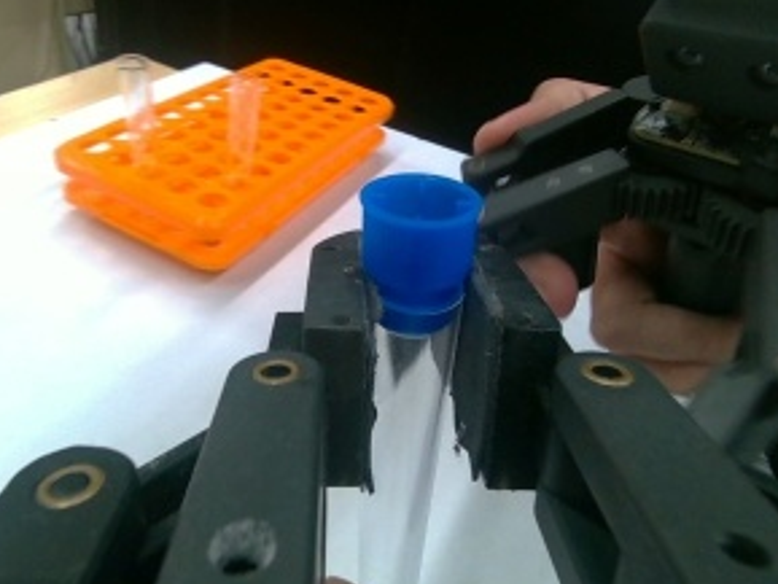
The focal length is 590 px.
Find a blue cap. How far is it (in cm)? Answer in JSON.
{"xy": [418, 257], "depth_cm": 9.0}
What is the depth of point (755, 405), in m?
0.104
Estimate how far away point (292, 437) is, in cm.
6.2
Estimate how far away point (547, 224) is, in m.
0.161
